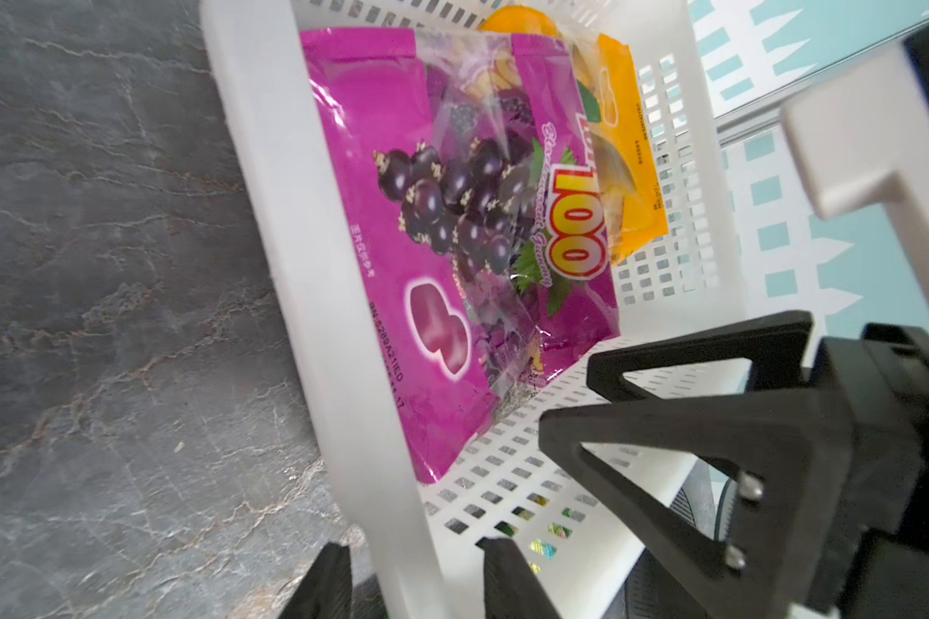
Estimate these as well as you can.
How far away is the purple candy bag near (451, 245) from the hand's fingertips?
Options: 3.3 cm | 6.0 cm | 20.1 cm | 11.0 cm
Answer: 11.0 cm
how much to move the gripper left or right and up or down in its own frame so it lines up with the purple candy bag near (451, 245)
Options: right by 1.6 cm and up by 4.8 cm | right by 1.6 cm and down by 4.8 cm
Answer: right by 1.6 cm and up by 4.8 cm
